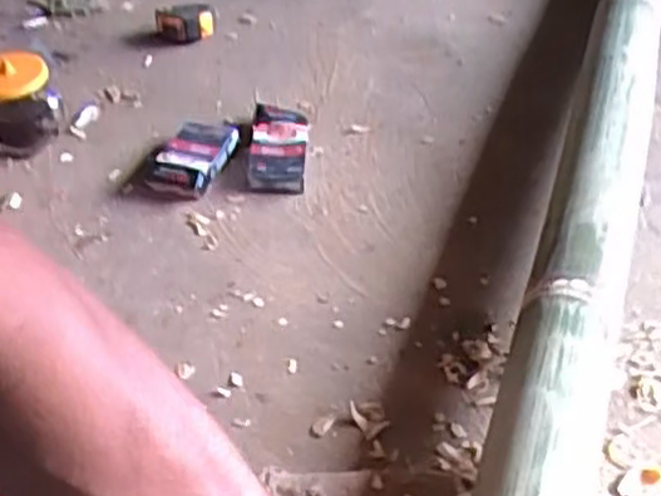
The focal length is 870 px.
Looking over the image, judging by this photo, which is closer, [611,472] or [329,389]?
[611,472]

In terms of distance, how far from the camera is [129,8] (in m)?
1.058

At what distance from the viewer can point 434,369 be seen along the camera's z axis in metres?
0.698

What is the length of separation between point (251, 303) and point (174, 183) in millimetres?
164

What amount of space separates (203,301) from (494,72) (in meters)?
0.462

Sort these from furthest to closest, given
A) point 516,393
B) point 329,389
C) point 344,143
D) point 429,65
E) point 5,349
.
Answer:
point 429,65, point 344,143, point 329,389, point 516,393, point 5,349

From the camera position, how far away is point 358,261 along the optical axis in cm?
79.0

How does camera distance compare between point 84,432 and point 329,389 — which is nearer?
point 84,432

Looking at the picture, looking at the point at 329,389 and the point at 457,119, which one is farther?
the point at 457,119

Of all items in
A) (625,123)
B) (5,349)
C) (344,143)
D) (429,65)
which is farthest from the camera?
(429,65)

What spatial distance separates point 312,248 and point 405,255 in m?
0.085

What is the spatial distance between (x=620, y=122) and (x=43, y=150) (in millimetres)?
550

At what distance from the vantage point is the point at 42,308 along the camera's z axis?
28.6 centimetres

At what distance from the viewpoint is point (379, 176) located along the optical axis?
870mm

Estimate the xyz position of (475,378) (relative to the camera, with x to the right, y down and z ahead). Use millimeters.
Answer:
(114, 102, 693)

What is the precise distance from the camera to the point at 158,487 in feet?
0.997

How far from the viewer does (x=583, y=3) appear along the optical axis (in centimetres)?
104.8

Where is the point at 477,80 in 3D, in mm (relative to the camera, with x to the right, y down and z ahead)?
(165, -188, 994)

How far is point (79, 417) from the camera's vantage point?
29.0 cm

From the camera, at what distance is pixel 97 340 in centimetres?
29.9

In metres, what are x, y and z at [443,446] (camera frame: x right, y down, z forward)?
(0.082, 0.145, 0.644)

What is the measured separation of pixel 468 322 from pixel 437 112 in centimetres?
29.1

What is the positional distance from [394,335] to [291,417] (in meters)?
0.115
